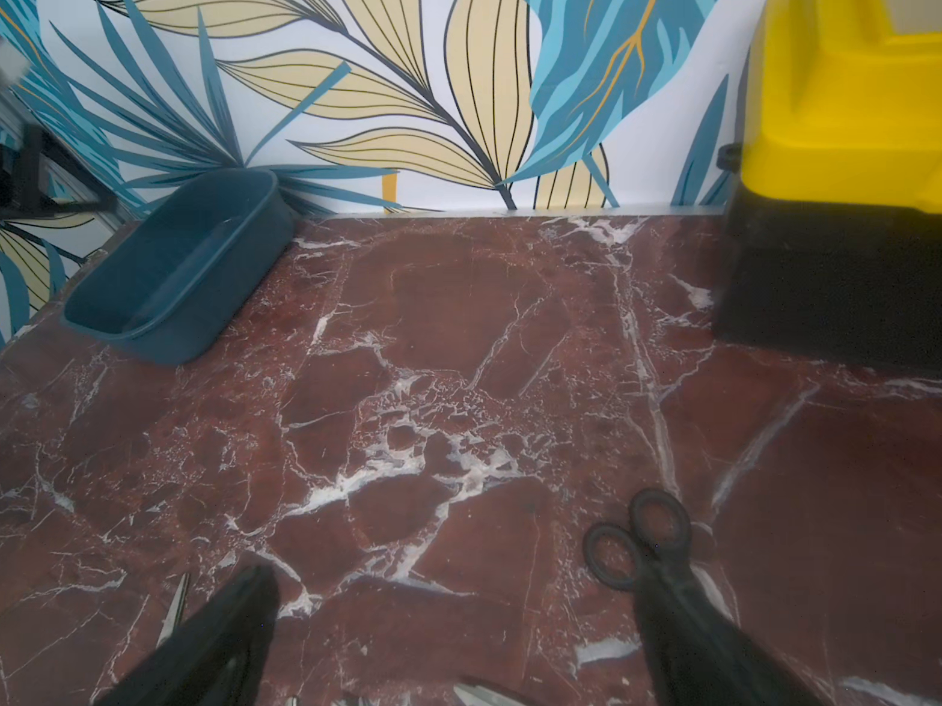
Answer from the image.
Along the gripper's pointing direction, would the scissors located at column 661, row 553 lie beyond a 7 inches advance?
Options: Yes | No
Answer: No
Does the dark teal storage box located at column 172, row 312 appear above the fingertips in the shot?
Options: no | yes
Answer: yes
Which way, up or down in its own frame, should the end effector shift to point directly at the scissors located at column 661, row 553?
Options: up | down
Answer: down
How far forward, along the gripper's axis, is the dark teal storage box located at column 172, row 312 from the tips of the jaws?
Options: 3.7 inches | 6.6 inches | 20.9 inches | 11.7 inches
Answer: 11.7 inches
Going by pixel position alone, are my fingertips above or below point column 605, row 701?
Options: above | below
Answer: above
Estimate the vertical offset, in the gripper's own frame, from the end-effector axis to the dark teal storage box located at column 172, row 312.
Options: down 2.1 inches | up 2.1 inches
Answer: down 2.1 inches
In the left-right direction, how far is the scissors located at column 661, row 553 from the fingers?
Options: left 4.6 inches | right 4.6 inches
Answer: right 4.6 inches
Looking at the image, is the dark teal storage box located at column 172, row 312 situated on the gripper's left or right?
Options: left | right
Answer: left
